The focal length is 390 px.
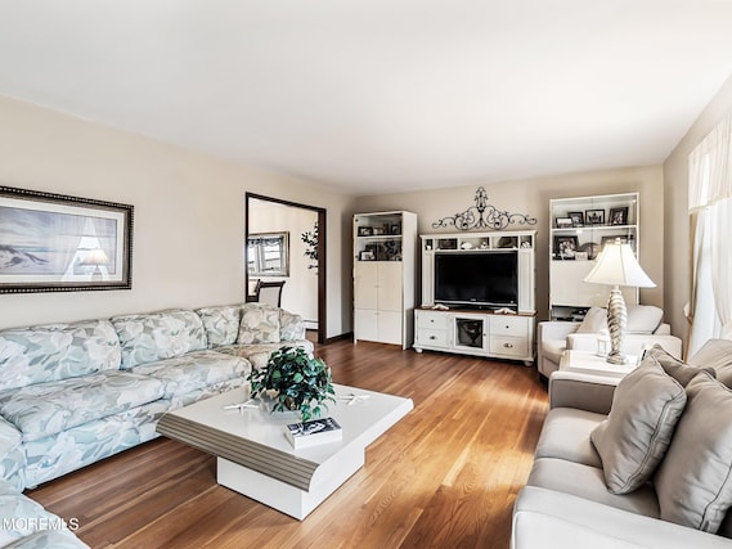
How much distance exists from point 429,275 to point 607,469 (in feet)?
14.2

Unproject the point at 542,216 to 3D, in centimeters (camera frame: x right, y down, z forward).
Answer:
(229, -75, 506)

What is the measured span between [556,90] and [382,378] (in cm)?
298

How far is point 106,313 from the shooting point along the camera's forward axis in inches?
126

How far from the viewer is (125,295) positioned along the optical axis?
3330mm

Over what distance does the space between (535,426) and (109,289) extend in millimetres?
3559

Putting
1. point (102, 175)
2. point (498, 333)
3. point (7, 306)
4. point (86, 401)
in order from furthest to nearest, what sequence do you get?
1. point (498, 333)
2. point (102, 175)
3. point (7, 306)
4. point (86, 401)

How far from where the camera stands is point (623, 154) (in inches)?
159

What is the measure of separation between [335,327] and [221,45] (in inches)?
176

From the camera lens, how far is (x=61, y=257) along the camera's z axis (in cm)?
292

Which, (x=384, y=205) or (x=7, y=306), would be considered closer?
(x=7, y=306)

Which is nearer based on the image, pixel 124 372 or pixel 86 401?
pixel 86 401

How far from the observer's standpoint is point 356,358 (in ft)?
16.3

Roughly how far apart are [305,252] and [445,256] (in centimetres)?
278

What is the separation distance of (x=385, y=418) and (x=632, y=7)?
227 cm

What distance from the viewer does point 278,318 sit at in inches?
158

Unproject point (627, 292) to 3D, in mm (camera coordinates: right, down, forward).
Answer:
(2908, 201, 4338)

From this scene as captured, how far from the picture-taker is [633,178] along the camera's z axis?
15.0ft

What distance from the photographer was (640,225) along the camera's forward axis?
454cm

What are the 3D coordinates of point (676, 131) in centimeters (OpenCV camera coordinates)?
(267, -123, 336)

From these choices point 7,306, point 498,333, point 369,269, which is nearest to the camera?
point 7,306

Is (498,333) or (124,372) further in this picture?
(498,333)

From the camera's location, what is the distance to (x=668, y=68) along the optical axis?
90.9 inches
